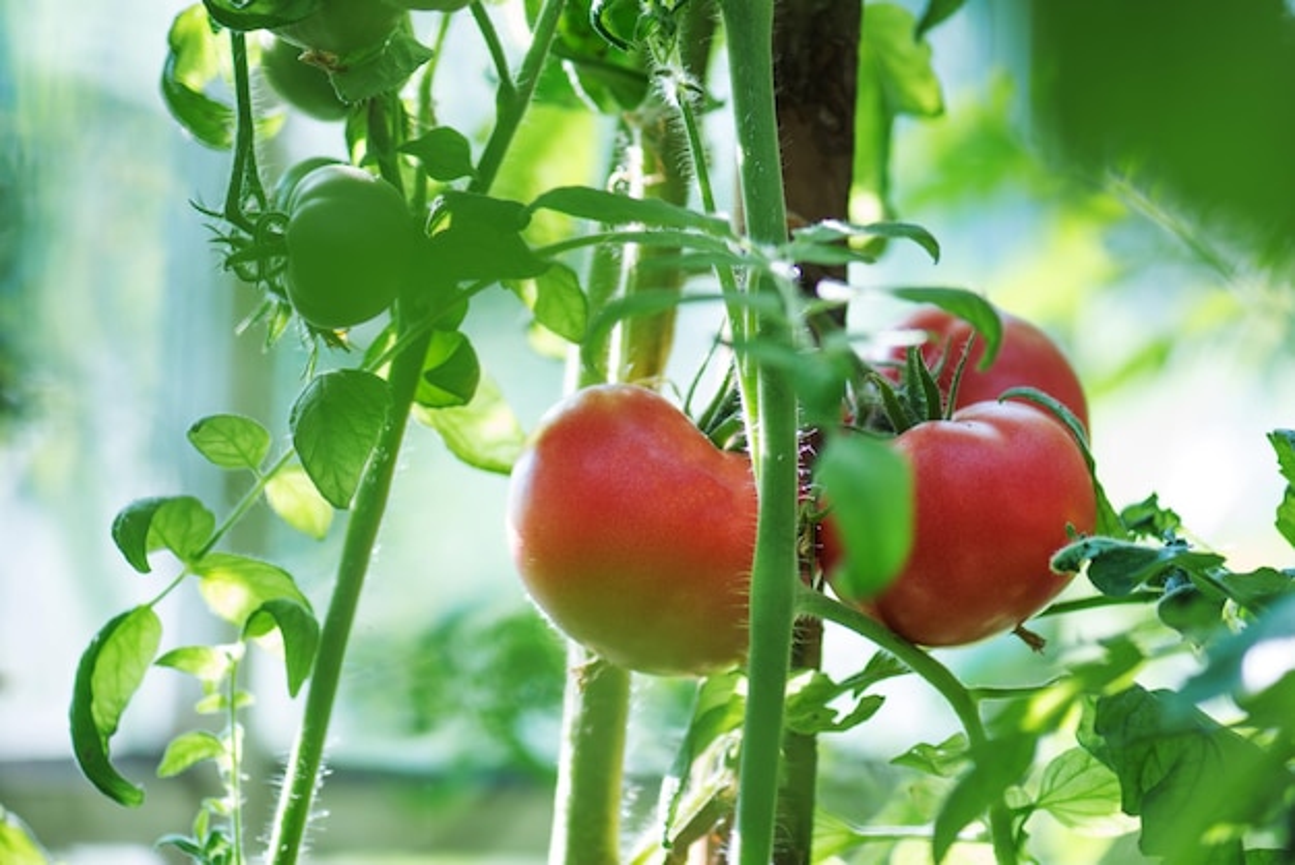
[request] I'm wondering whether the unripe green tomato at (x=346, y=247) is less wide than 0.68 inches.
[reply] nope
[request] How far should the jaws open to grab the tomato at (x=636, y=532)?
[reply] around 3 inches
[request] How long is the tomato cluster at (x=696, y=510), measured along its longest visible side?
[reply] around 7 inches
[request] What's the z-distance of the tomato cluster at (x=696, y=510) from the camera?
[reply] around 27 inches
